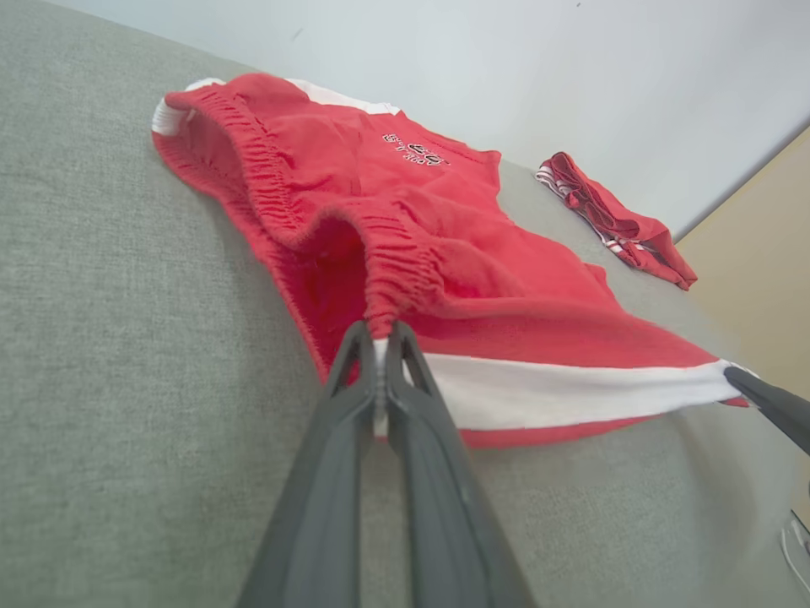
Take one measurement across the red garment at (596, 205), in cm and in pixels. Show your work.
Actual span ≈ 25.6 cm
Opposite edges: (543, 163), (694, 283)
Apparent span = √((694 - 543)² + (283 - 163)²) = 193 px
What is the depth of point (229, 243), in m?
0.183
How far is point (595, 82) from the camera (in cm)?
71.7
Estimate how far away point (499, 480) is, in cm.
18.4
